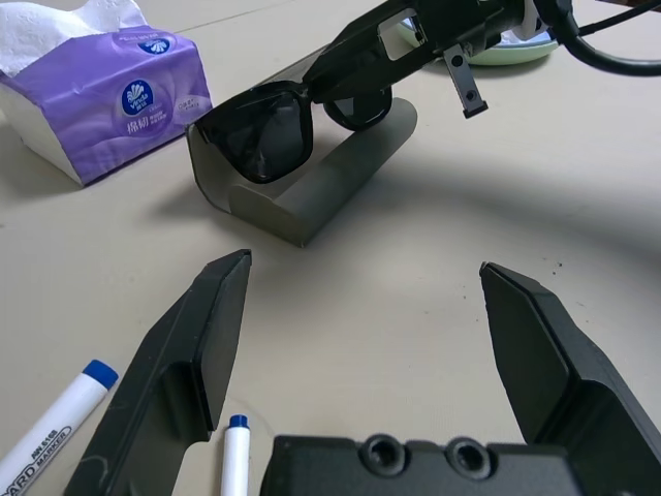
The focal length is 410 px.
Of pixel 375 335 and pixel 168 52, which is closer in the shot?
pixel 375 335

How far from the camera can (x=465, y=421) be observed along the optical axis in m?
0.165

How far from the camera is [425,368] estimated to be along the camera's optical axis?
0.182 meters

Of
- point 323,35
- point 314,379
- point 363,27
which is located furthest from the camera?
point 323,35

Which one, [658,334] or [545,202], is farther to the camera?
[545,202]

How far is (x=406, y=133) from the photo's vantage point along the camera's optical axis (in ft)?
0.992

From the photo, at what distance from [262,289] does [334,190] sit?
0.243 ft

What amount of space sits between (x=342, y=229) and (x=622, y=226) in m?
0.165

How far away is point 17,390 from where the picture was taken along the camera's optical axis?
0.583 feet

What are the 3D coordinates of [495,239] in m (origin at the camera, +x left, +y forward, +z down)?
(-0.096, 0.237, -0.007)

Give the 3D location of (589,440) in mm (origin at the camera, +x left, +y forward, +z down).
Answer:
(-50, 79, 37)

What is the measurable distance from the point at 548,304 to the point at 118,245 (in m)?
0.229

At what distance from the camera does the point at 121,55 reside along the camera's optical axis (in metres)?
0.269

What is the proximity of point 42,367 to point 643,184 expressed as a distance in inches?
14.01

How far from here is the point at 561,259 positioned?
224mm

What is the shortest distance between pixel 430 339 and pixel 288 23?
44.7 cm

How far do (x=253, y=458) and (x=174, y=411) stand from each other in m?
0.091

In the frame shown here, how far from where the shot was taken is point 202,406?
3.33 inches

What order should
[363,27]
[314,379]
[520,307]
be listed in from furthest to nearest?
[363,27], [314,379], [520,307]

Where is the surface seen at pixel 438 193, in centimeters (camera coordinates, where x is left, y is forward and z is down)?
(-7.1, 26.6, -3.8)

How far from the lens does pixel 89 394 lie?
6.78 inches

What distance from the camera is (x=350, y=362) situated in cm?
18.5

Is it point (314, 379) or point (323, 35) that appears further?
point (323, 35)
